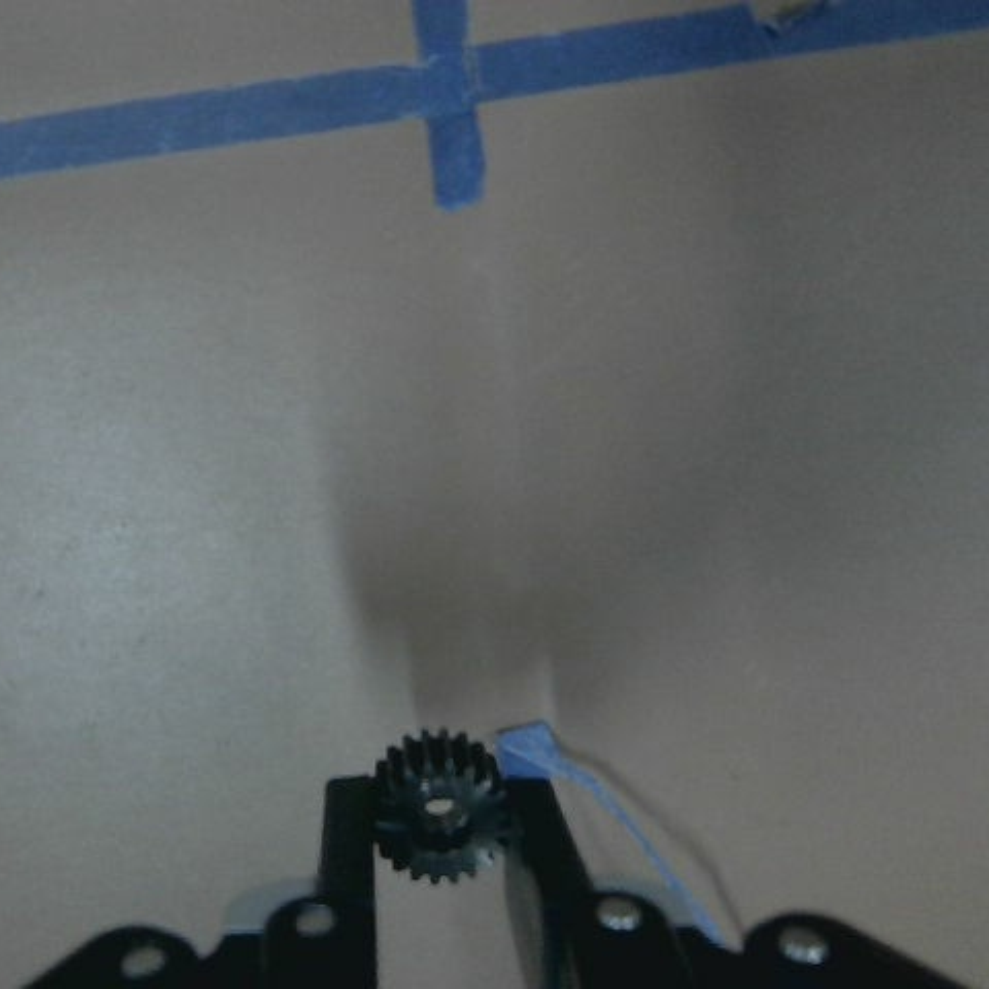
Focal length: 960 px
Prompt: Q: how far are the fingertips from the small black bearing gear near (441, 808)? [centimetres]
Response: 1

